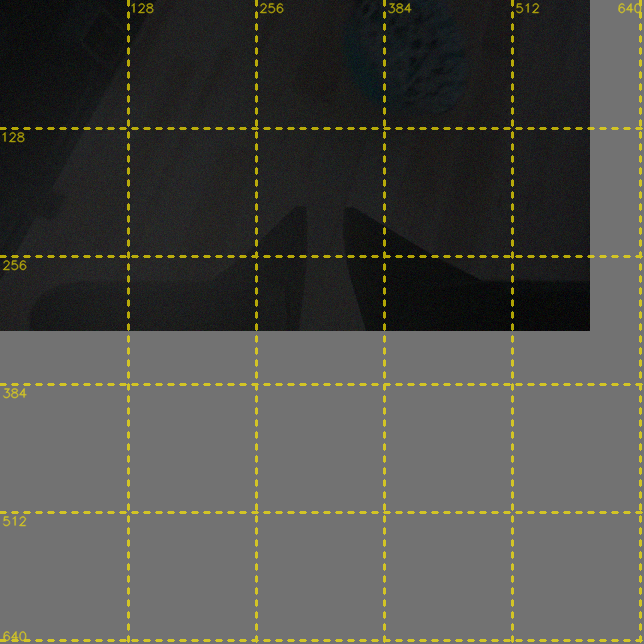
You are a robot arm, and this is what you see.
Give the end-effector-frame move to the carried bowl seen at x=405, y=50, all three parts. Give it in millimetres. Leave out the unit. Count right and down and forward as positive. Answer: [77, -60, 160]
